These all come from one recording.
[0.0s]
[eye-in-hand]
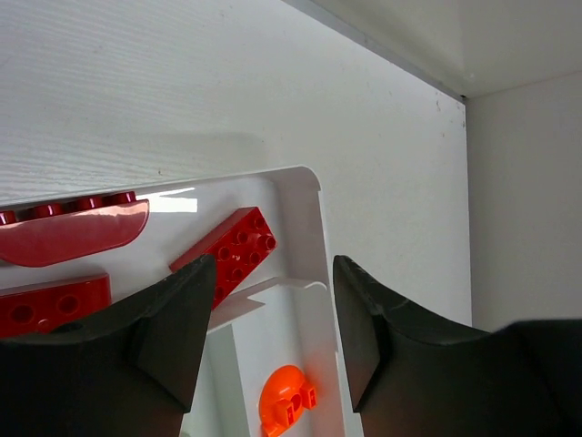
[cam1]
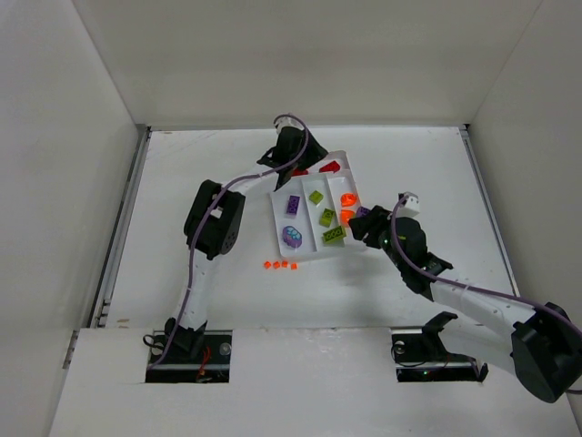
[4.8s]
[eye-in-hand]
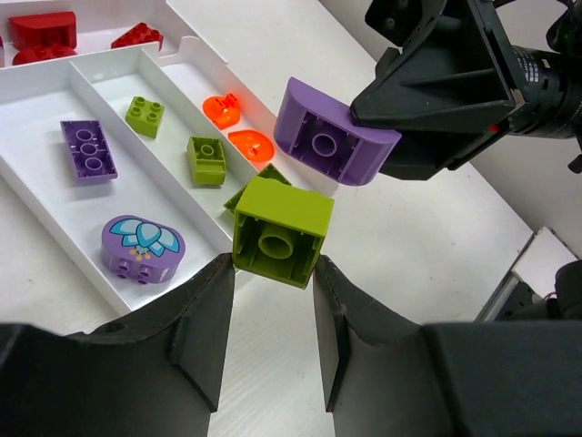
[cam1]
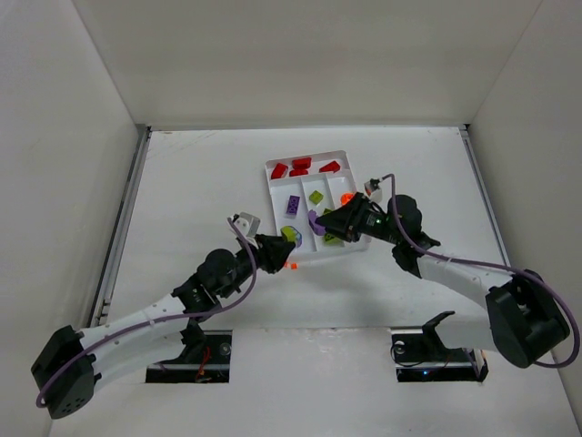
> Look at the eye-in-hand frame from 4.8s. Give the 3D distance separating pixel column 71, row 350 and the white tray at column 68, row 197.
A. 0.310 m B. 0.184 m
A
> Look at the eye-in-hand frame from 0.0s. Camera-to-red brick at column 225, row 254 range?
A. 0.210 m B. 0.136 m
A
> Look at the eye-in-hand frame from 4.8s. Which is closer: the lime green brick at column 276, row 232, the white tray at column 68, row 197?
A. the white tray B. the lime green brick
B
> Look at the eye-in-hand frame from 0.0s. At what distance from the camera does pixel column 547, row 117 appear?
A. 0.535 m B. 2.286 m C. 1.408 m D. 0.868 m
A
